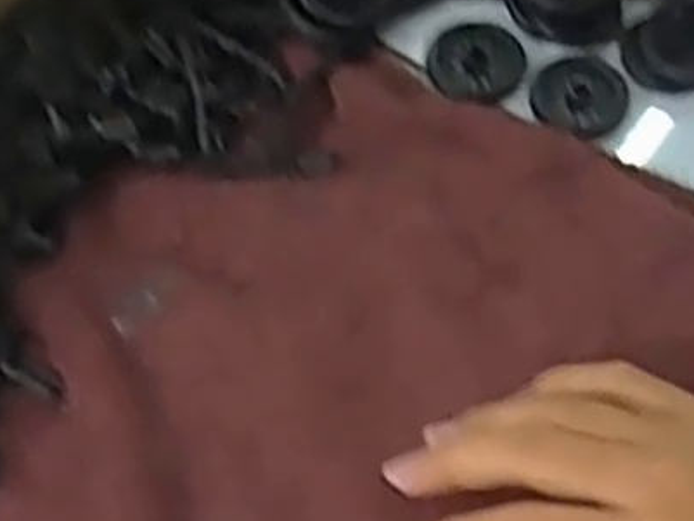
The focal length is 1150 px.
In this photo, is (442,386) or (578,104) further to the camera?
(578,104)

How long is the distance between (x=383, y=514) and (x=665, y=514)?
0.09m

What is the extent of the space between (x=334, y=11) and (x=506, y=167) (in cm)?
8.6

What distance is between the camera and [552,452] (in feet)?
1.08

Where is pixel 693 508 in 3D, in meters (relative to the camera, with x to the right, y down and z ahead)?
(0.096, 0.069, 0.311)

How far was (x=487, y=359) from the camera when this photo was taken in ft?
1.25

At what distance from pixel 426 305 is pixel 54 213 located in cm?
12.9

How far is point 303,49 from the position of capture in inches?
17.11

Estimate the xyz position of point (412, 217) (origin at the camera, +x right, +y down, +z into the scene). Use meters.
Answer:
(0.023, -0.015, 0.400)

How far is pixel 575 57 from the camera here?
43.7cm

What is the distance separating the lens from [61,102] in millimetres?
407

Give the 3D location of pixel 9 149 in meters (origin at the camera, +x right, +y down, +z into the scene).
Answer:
(-0.111, -0.037, 0.405)

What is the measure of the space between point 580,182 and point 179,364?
152 millimetres

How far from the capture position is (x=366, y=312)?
1.269ft

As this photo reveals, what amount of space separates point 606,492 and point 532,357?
0.233 feet

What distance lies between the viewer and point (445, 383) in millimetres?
374

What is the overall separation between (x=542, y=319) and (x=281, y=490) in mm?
103

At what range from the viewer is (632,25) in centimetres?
44.2

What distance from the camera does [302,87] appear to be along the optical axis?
42.8 cm
